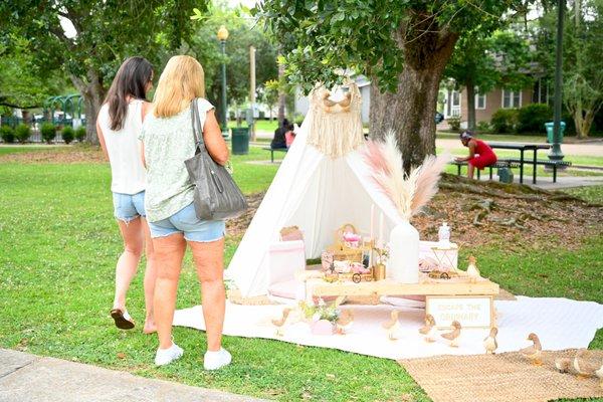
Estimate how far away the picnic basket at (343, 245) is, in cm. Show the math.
Edges: (346, 223), (346, 260)
Real span ≈ 31.0 cm
Apparent span = 260 - 223 = 37 px
Focal length ≈ 780 px
Distance = focal length × real span / apparent span = 780 × 31.0 / 37 = 653.5 cm
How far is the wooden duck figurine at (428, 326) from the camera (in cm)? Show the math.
Edges: (427, 314), (428, 342)
Real span ≈ 19.5 cm
Apparent span = √((428 - 427)² + (342 - 314)²) = 28 px
Distance = focal length × real span / apparent span = 780 × 19.5 / 28 = 543.2 cm
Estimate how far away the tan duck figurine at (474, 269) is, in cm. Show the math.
Edges: (469, 256), (477, 280)
Real span ≈ 19.0 cm
Apparent span = √((477 - 469)² + (280 - 256)²) = 25 px
Distance = focal length × real span / apparent span = 780 × 19.0 / 25 = 592.8 cm
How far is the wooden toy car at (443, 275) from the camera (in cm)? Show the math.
Edges: (428, 274), (458, 275)
Real span ≈ 23.1 cm
Apparent span = √((458 - 428)² + (275 - 274)²) = 30 px
Distance = focal length × real span / apparent span = 780 × 23.1 / 30 = 600.6 cm
